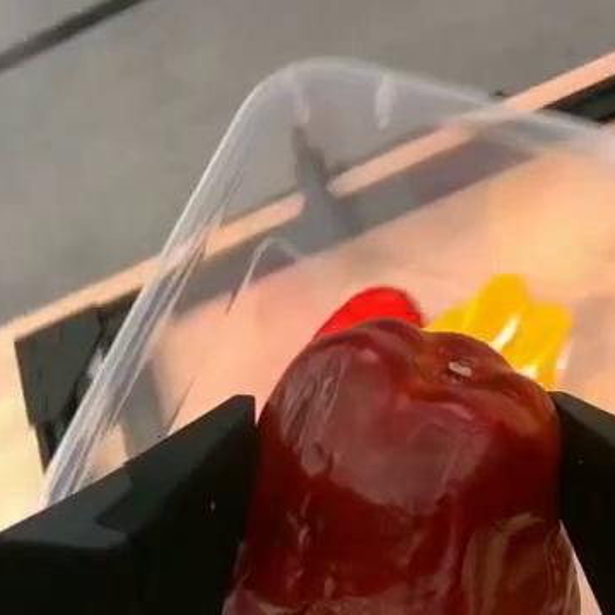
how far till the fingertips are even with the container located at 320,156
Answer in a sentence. To be level with the container located at 320,156, the gripper must still advance 17.0 centimeters.
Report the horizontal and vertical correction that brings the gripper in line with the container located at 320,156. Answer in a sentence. Centering the claw on the container located at 320,156 means moving it 2.7 centimeters left and 3.6 centimeters up.
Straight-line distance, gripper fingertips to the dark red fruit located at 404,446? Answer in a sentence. The distance separating the dark red fruit located at 404,446 from the fingertips is 2.5 centimeters.
